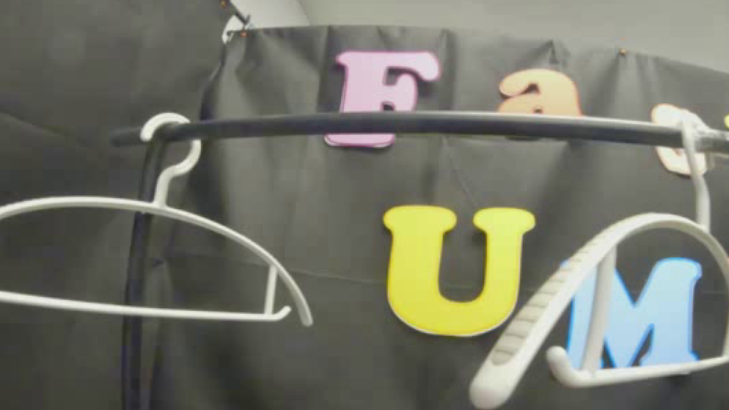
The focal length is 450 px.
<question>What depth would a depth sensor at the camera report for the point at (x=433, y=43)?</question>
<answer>~1.184 m.</answer>
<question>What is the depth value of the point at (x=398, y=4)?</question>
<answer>~2.570 m.</answer>
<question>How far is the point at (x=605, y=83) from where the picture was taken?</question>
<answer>~1.016 m.</answer>
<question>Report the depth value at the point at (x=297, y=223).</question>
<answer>~1.011 m.</answer>
